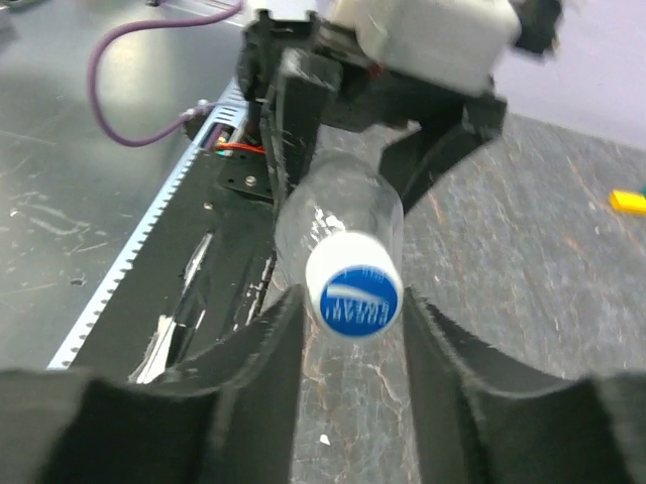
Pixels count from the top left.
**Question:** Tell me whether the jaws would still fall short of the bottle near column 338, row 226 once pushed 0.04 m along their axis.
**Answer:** no

